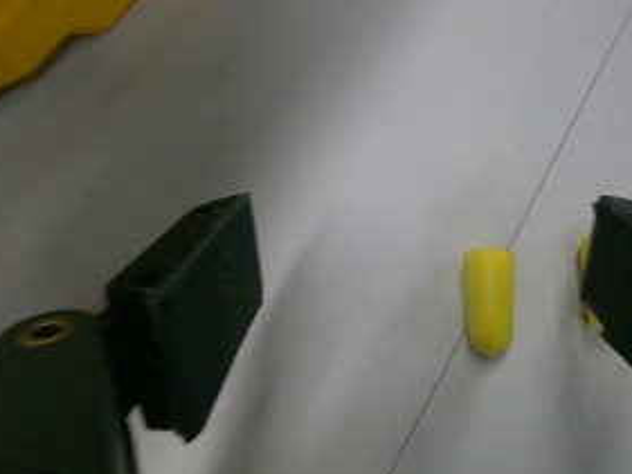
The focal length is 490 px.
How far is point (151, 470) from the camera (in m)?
0.108
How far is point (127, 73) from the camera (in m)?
0.135
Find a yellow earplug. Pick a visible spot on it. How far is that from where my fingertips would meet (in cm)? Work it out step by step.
Where the fingertips would meet: at (410, 248), depth ≈ 10.8 cm
Yellow earplug: at (486, 263), depth ≈ 11.5 cm
Ahead = object depth − fingertip depth = 11.5 − 10.8 = 0.7 cm
Right of the fingertips ≈ 1.8 cm
Down from the fingertips ≈ 0.3 cm
Distance = √(ahead² + right² + down²) = √(0.7² + 1.8² + 0.3²) = 2.0 cm
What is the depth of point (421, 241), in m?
0.127
